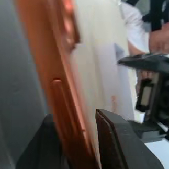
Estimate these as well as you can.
The phone at <45, 50> appears at a camera distance of 2.6 in.
The straight-line distance between the phone at <45, 50> and the person at <166, 34> is 49.1 in.
Ranking the point at <75, 37> and the person at <166, 34> by depth, the farther comes out as the person at <166, 34>.
The depth at the point at <57, 60> is 2.6 in.
